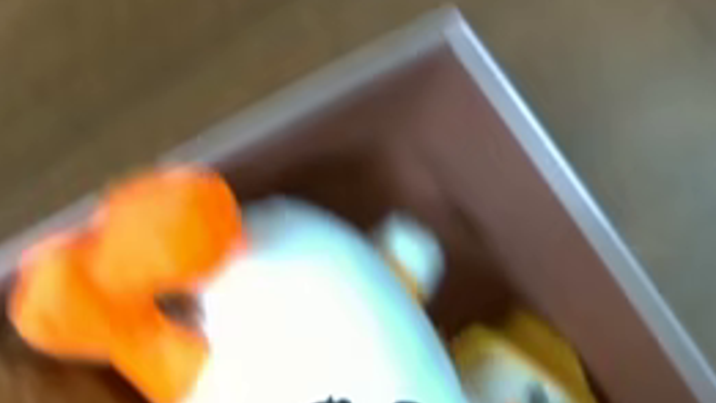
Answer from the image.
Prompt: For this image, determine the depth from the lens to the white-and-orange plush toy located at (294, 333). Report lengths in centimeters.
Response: That's 21.7cm.

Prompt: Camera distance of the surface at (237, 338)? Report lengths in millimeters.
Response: Looks like 215mm.

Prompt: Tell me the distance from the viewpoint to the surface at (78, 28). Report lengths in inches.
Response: The camera is 12.2in from the surface at (78, 28).

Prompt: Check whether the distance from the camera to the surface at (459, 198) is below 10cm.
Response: No

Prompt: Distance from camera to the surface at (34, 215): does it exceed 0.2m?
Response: Yes

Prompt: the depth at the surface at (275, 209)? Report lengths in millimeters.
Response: That's 236mm.

